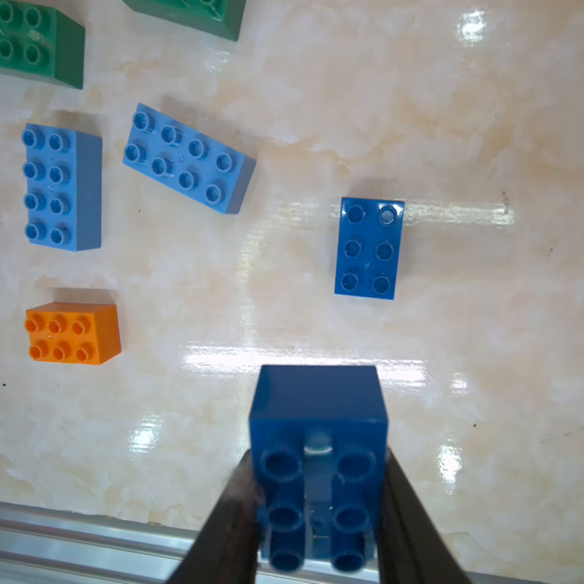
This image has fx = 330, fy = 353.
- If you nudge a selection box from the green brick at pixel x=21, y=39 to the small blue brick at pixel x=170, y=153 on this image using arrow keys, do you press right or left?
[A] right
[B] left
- [A] right
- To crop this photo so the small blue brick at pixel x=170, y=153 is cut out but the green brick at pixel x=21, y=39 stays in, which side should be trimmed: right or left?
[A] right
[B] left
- [A] right
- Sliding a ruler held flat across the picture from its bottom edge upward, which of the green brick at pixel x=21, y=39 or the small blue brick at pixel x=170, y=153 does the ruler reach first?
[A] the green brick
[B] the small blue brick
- [B] the small blue brick
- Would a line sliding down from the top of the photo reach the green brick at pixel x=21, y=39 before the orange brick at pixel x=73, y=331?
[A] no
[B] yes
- [B] yes
